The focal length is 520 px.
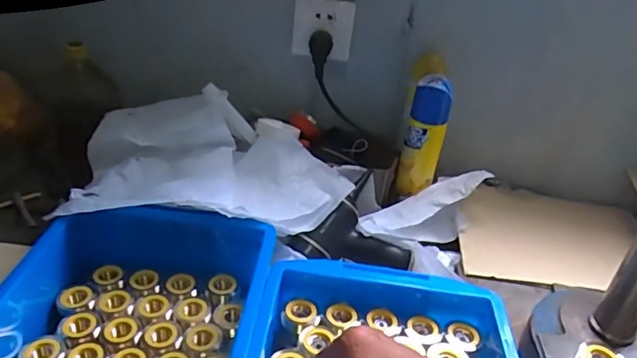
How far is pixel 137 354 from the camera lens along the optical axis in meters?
0.509

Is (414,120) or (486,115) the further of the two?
(486,115)

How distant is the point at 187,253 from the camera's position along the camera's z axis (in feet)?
2.176

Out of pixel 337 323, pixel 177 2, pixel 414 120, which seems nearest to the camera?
pixel 337 323

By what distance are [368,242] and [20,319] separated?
1.333 ft

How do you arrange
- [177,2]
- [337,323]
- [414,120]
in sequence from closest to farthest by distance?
[337,323]
[414,120]
[177,2]

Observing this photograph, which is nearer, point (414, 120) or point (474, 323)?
point (474, 323)

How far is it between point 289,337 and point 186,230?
221 mm

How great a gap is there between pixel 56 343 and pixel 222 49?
0.477 metres

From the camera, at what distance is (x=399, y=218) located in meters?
0.705

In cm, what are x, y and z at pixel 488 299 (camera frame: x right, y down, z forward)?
(17.5, 12.3, 52.9)

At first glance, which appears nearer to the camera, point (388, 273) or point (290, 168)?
point (388, 273)

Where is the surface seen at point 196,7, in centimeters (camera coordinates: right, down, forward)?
(-18.3, -25.8, 77.7)

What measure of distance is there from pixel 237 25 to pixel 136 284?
1.341ft

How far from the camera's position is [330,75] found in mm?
773

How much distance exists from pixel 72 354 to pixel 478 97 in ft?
2.123

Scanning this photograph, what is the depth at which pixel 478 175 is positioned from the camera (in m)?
0.748

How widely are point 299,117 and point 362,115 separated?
0.098 metres

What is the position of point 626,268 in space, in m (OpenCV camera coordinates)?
(0.309, 0.089, 0.517)

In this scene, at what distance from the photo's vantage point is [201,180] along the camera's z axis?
2.188 feet

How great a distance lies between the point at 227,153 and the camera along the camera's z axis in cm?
69.0

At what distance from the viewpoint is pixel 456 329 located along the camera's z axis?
533 mm

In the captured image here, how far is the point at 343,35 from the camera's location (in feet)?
2.418
